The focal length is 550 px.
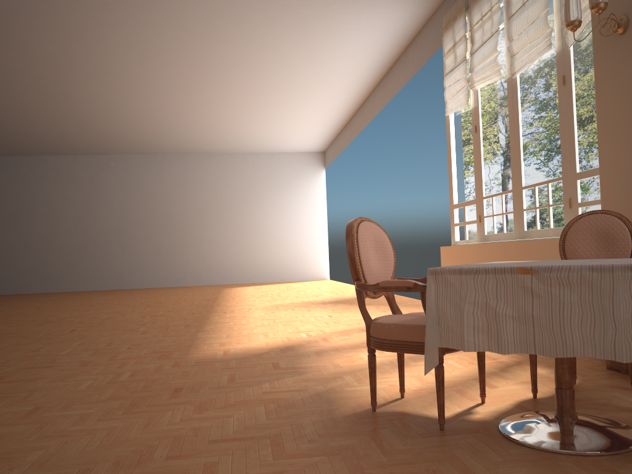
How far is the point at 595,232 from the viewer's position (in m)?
2.91

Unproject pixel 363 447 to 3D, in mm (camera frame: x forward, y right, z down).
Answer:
(2106, 182, 783)

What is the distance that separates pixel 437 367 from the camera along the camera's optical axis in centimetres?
226

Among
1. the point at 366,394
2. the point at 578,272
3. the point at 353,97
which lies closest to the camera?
the point at 578,272

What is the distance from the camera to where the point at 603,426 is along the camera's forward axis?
2.11m

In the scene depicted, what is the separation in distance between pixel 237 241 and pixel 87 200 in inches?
179

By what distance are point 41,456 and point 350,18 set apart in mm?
6855

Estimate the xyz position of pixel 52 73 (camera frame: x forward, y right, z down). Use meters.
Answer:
(9.24, -4.45, -2.87)

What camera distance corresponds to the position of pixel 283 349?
4414mm

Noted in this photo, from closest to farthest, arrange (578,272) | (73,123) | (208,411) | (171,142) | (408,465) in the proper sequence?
1. (578,272)
2. (408,465)
3. (208,411)
4. (73,123)
5. (171,142)

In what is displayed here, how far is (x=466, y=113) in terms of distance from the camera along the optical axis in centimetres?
632

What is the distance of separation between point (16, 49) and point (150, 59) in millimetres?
1909

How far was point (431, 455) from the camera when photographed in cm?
199

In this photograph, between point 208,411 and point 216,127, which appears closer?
point 208,411

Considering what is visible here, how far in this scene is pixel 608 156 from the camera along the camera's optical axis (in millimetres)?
3183

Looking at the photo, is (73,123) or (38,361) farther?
(73,123)

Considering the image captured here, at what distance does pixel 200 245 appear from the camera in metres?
16.5

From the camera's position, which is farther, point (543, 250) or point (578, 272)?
point (543, 250)

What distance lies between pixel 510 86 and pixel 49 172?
14428 millimetres

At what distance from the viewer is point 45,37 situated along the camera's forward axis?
7.78 m

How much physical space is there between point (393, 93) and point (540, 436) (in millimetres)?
8168

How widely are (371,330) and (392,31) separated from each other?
6.60m

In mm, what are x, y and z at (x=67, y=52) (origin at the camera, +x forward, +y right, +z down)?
(8360, -3795, -2916)
